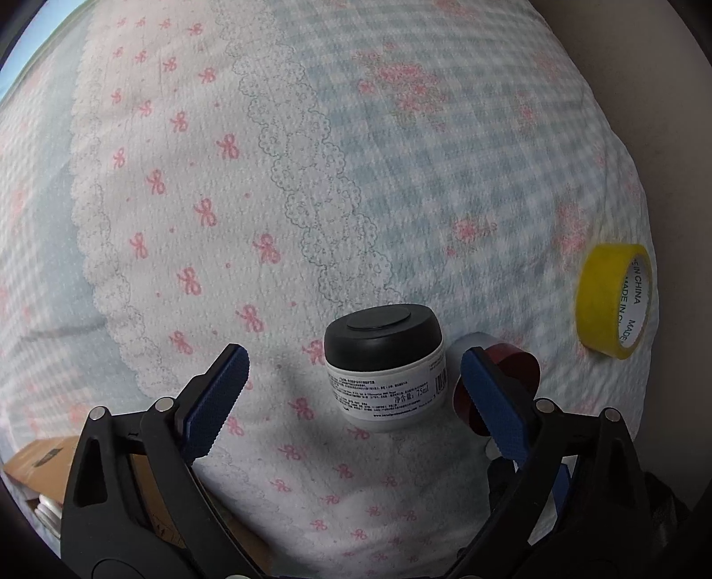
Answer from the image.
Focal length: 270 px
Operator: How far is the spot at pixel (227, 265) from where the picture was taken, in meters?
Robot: about 0.131 m
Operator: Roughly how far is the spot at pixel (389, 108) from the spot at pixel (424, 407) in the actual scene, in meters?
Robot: about 0.153 m
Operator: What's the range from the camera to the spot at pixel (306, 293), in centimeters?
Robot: about 13.8 cm
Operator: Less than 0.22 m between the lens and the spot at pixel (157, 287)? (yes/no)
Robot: yes
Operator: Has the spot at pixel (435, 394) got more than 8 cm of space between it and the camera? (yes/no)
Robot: yes
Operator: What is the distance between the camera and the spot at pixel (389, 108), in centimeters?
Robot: about 13.6 cm
